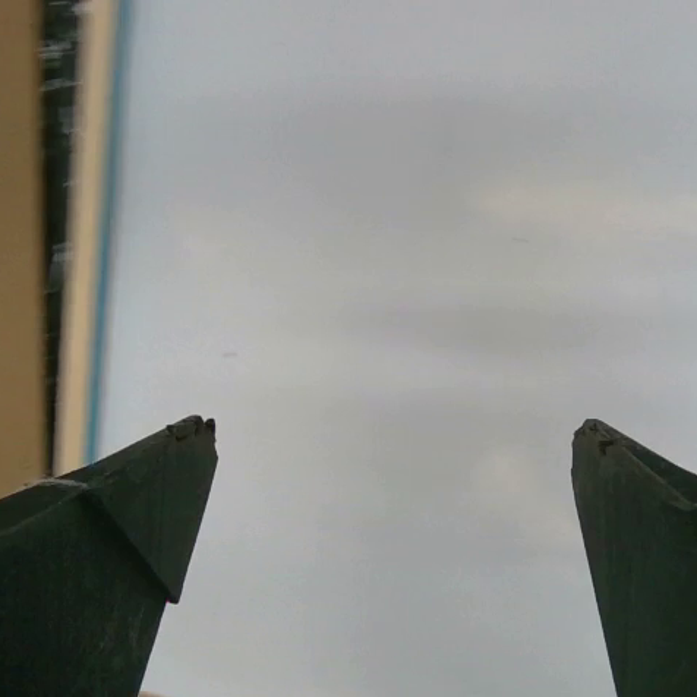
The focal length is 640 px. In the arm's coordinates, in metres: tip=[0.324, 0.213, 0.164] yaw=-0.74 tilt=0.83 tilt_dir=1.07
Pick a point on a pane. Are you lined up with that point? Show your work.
Pane: pixel (440, 182)
Going straight down, the gripper lands at: (478, 373)
Offset right in the image ≈ -0.018 m
Offset up in the image ≈ 0.086 m
Image right, in the arm's axes = (cos(yaw), sin(yaw)) = (cos(-0.74), sin(-0.74)) = (0.738, -0.674)
Image up, in the arm's axes = (-sin(yaw), cos(yaw)) = (0.674, 0.738)
Move = offset right * image right + offset up * image up = -0.018 * (0.738, -0.674) + 0.086 * (0.674, 0.738) = (0.045, 0.076) m
Target = tip + move = (0.324, 0.213) + (0.045, 0.076) = (0.369, 0.289) m
Distance to move = sqrt(0.045^2 + 0.076^2) = 0.088 m
Lined up (within 0.02 m)? 0.088 >= 0.02, so no
